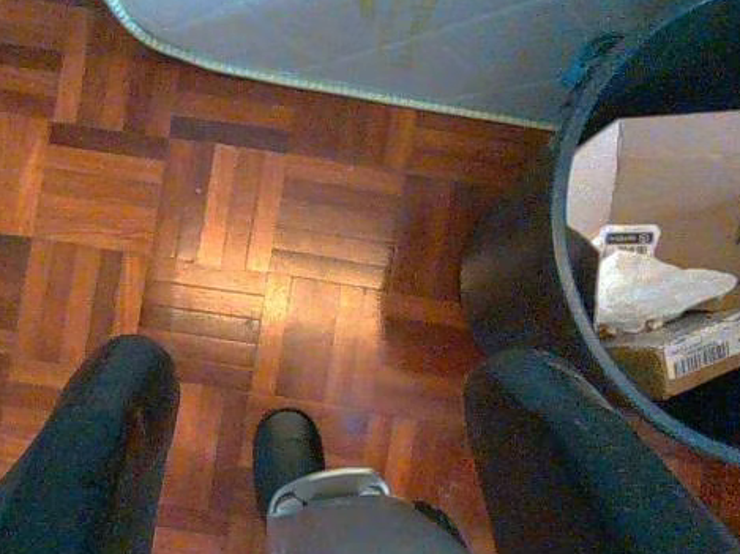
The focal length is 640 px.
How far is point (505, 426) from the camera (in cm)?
9.1
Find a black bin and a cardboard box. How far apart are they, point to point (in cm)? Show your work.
Black bin: at (687, 65), depth ≈ 46.2 cm
Cardboard box: at (669, 360), depth ≈ 48.6 cm
Offset in the image plane ≈ 21.5 cm
Depth offset = 48.6 − 46.2 = 2.4 cm
Straight-line distance = √(offset in the image plane² + depth offset²) = √(21.5² + 2.4²) = 21.6 cm
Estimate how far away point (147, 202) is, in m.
0.653
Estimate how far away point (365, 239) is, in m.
0.658
